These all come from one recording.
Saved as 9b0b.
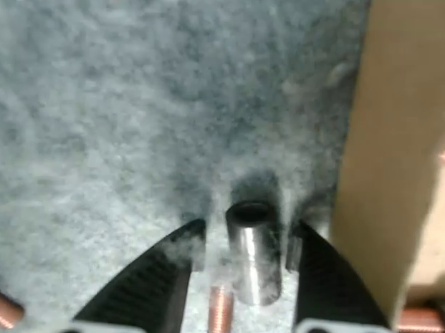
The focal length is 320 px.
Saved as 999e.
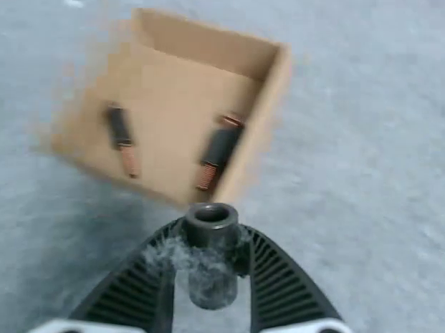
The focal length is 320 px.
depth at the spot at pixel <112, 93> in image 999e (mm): 300
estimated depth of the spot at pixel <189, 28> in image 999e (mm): 293
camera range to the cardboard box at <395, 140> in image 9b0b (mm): 74
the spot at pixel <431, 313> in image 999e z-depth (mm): 214
